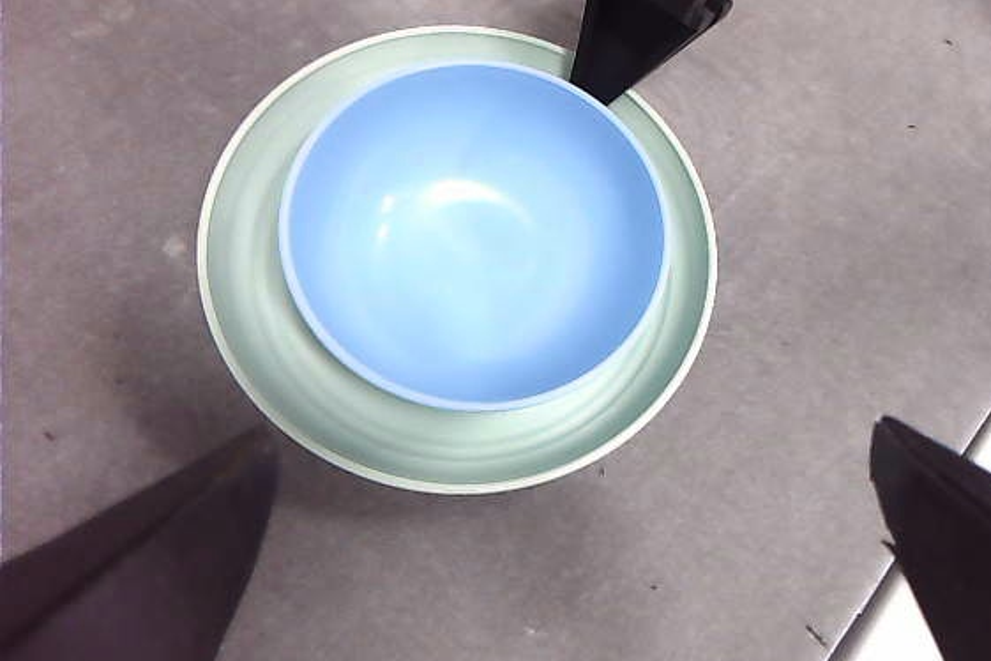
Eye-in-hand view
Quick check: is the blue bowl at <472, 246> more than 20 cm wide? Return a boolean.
false
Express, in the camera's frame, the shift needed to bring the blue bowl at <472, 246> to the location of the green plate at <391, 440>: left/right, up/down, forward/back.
1.9 cm to the left, 6.5 cm down, 6.0 cm back
